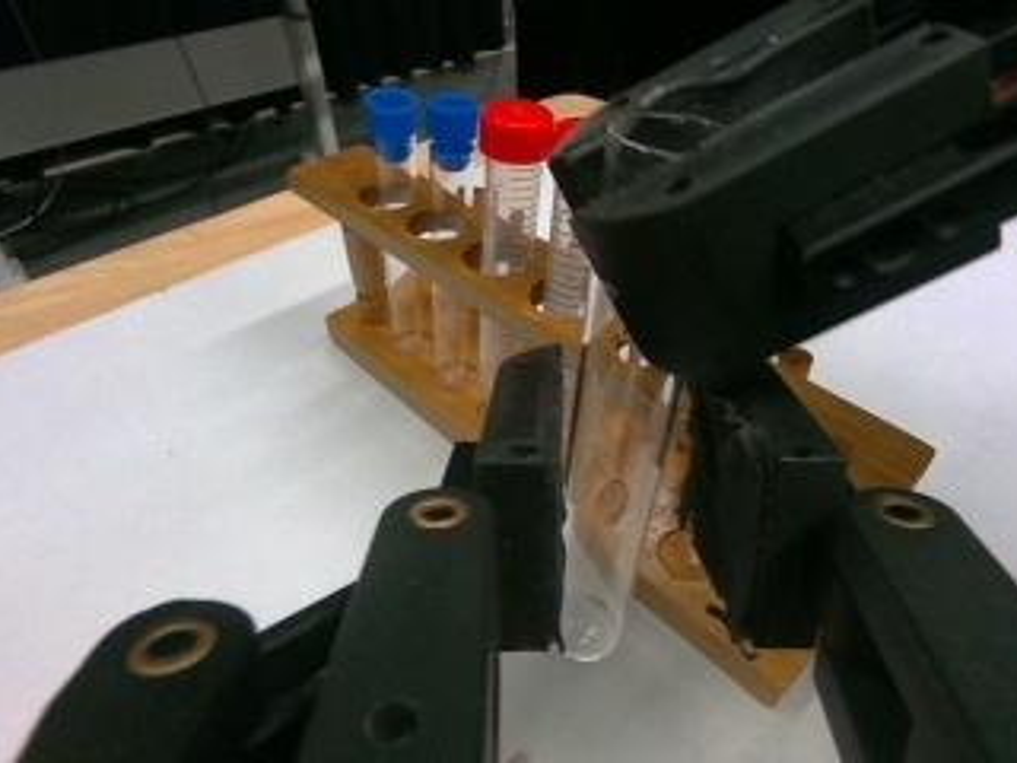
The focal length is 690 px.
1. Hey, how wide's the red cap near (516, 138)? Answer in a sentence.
From the image, the width of the red cap near (516, 138) is estimated at 0.019 m.
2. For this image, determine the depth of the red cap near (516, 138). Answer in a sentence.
The range from the camera to the red cap near (516, 138) is 0.185 m.
